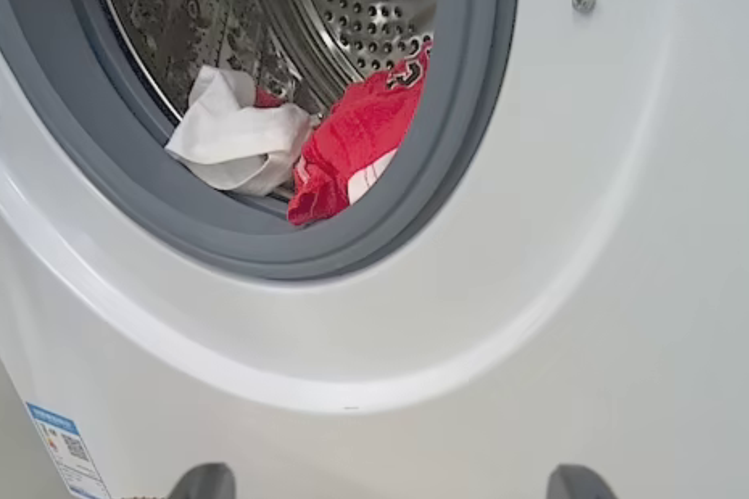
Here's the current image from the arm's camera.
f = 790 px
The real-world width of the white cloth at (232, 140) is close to seven centimetres.
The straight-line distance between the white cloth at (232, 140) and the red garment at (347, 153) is eight centimetres.
